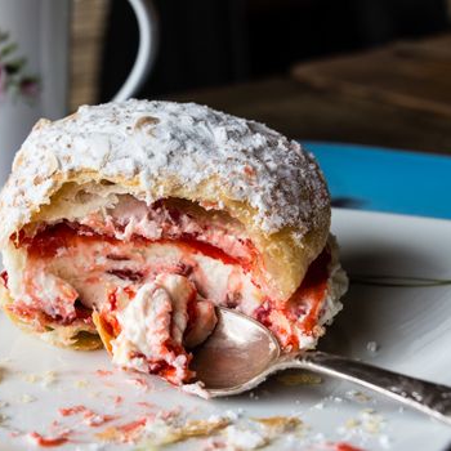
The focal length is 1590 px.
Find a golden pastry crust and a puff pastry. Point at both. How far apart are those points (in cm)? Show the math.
Golden pastry crust: pixel (175, 173), depth ≈ 39.5 cm
Puff pastry: pixel (163, 232), depth ≈ 41.2 cm
Offset across the image ≈ 1.5 cm
Depth offset = 41.2 - 39.5 = 1.7 cm
Distance = sqrt(offset across the image^2 + depth offset^2) = sqrt(1.5^2 + 1.7^2) = 2.3 cm
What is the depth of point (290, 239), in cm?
39.7
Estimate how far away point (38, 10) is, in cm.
50.9
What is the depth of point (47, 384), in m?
0.394
